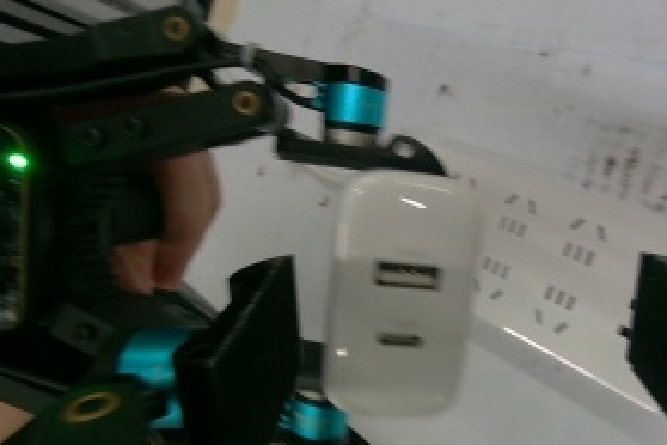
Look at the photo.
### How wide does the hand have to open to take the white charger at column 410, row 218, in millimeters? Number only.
33

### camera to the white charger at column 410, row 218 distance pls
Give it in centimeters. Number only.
11.4

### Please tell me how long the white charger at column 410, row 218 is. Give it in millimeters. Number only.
56

